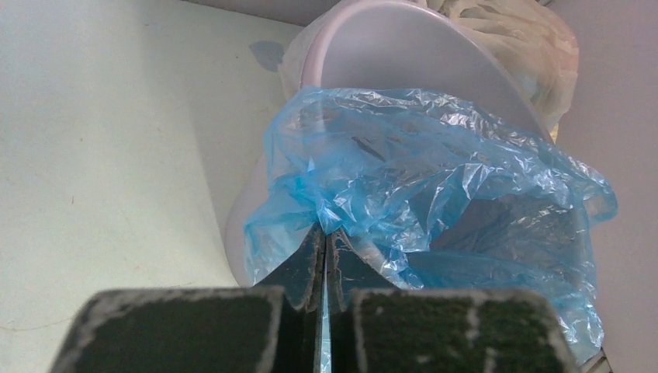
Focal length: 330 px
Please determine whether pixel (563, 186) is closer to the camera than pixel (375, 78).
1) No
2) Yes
2
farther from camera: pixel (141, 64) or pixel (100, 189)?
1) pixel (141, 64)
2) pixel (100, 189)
1
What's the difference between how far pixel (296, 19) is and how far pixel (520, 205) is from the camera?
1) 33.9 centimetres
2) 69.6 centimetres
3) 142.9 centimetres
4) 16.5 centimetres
1
